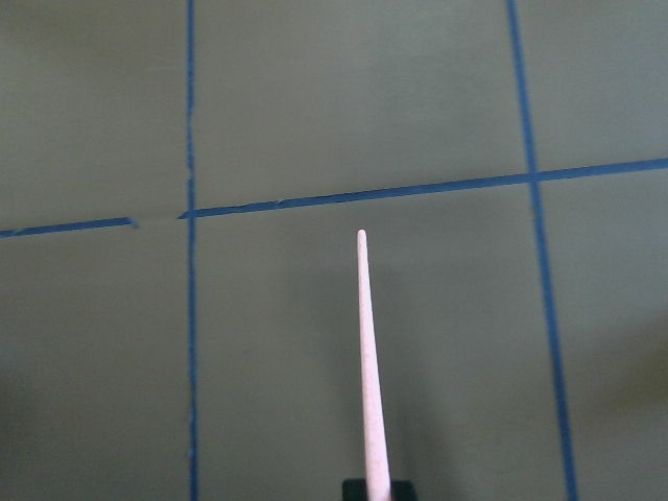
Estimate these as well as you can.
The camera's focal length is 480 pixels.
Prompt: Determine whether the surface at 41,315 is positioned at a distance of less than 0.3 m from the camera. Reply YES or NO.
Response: NO

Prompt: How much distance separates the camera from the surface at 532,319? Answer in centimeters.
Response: About 49.4 cm

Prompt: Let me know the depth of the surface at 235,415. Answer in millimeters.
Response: About 553 mm

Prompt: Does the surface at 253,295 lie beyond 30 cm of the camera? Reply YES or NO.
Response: YES

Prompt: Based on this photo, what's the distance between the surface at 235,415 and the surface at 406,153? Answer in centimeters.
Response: About 35.8 cm

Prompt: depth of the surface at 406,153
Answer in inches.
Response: About 21.6 in

